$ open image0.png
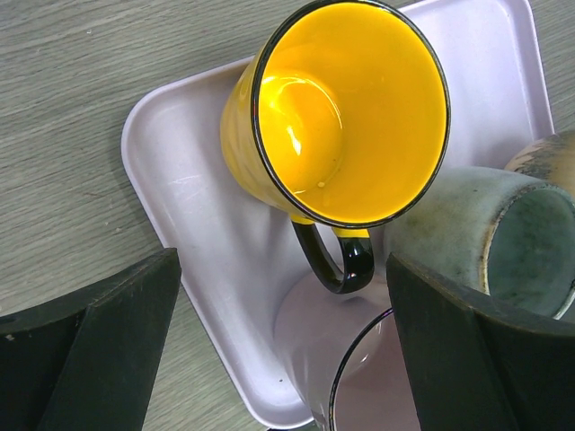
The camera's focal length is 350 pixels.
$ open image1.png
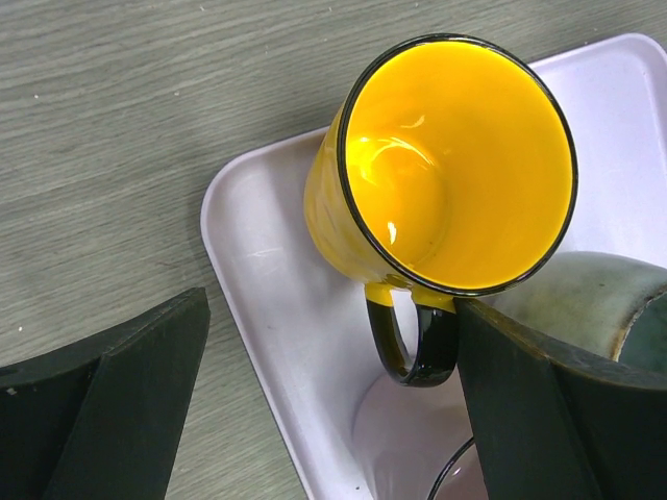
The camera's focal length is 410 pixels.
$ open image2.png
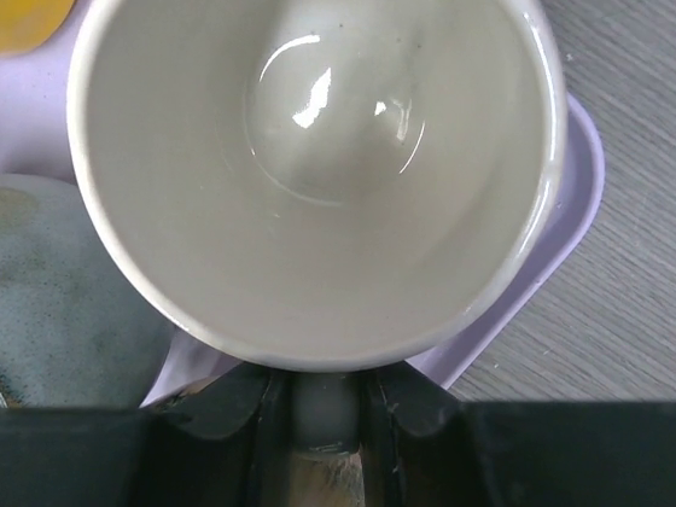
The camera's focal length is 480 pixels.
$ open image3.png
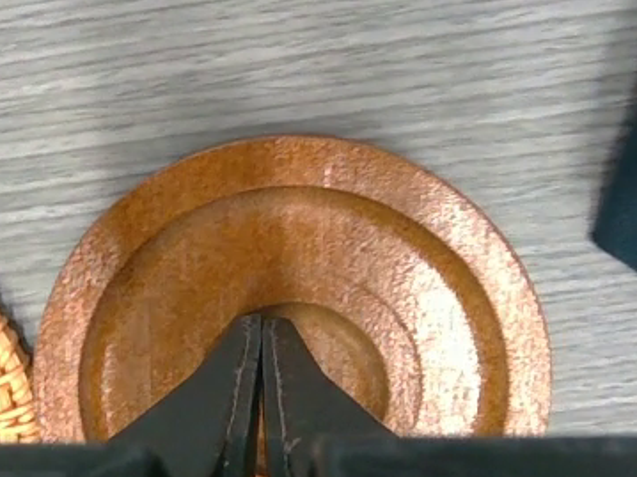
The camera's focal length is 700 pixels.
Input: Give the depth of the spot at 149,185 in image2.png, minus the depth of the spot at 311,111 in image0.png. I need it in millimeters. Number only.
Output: -113
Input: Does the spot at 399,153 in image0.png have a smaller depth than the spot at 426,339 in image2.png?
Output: No
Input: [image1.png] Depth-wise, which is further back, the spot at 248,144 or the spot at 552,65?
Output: spot at 552,65
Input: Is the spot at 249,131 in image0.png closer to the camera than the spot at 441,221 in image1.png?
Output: Yes
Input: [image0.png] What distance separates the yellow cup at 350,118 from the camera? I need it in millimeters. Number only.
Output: 201
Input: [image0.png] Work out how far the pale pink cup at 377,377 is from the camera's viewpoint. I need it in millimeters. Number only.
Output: 229
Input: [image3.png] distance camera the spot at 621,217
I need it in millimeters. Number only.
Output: 152
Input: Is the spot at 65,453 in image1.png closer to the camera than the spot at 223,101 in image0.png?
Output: Yes
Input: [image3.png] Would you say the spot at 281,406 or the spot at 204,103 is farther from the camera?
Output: spot at 204,103
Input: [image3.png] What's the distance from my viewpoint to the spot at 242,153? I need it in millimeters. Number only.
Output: 141
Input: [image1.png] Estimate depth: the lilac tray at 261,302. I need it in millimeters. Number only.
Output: 206
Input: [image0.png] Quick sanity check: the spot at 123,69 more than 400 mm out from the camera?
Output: No
